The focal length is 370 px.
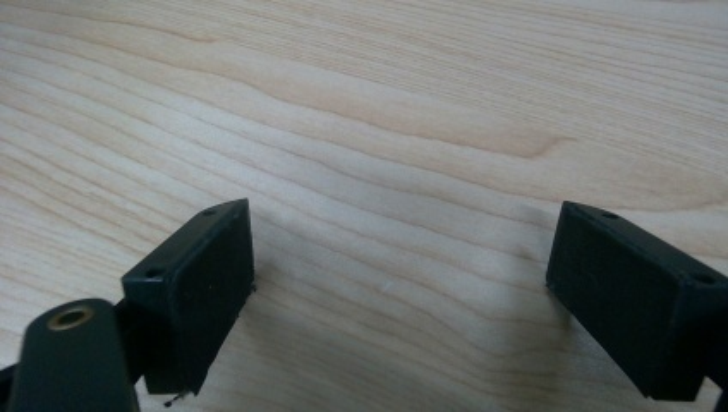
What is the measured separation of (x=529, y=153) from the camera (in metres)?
0.13

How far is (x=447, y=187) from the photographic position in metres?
0.13

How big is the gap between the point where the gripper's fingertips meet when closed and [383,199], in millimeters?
21

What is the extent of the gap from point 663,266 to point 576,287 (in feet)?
0.08

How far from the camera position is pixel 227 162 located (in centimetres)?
13.9

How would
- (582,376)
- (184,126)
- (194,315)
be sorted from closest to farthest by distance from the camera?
(194,315)
(582,376)
(184,126)

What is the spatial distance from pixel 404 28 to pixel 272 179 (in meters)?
0.08

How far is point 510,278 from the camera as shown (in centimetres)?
12.3

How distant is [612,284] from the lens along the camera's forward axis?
0.252ft

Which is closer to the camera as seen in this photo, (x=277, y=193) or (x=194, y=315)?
(x=194, y=315)

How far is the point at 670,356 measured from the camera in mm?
66

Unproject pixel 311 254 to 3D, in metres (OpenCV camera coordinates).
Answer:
(-0.018, 0.017, 0.129)

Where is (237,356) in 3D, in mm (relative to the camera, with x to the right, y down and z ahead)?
(-42, 50, 124)

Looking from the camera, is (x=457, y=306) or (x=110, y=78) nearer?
(x=457, y=306)

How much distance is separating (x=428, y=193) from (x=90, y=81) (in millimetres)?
144

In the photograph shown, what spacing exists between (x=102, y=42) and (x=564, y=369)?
21.5cm

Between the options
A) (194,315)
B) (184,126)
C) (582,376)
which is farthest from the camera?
(184,126)

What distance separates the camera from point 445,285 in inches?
4.88

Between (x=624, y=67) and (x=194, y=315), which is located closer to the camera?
(x=194, y=315)

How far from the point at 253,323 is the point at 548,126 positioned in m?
0.12

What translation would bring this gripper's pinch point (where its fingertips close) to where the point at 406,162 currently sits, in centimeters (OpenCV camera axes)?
(0.6, -2.2, 2.2)

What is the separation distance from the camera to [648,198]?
126 millimetres

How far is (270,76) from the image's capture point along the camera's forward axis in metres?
0.15

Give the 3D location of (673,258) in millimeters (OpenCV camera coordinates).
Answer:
(57, 10, 67)

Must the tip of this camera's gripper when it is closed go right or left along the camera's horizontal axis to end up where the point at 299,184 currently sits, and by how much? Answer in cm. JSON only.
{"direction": "left", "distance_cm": 3.2}

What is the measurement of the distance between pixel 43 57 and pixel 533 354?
22.2 centimetres

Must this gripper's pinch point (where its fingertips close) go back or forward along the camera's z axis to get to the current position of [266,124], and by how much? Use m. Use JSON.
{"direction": "forward", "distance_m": 0.029}
